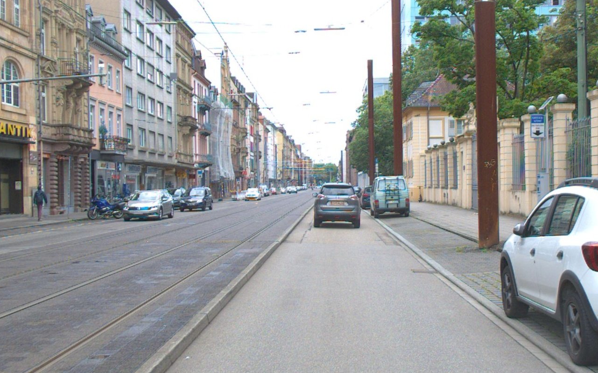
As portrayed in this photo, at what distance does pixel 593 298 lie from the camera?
20.4ft

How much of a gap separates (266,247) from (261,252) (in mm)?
1564

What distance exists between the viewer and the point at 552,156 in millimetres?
26435

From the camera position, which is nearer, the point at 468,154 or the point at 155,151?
the point at 468,154

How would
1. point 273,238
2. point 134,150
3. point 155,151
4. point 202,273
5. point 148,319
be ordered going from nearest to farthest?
1. point 148,319
2. point 202,273
3. point 273,238
4. point 134,150
5. point 155,151

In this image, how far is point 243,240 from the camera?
68.1ft

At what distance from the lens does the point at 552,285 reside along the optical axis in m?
7.44

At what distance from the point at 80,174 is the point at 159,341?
44.1 meters

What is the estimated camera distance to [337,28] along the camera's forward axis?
40969 mm

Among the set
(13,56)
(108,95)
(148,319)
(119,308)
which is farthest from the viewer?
(108,95)

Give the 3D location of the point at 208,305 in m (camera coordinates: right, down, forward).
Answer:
(-1.07, 1.35, 9.06)

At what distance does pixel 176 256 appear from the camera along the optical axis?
1609cm

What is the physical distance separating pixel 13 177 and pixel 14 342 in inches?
1438

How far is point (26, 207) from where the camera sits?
4135cm

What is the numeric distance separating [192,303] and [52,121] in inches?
1507

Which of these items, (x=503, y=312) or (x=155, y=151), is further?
(x=155, y=151)

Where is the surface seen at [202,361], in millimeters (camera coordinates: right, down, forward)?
(-854, 1482, 6761)

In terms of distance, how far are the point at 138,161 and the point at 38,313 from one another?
172 feet

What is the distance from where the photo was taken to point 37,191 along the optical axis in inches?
1492

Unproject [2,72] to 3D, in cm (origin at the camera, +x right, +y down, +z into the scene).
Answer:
(-1467, -540, 3838)

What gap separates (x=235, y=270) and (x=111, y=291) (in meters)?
2.79

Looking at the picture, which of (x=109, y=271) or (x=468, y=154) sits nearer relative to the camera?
(x=109, y=271)

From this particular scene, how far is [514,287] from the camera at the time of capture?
9067 mm
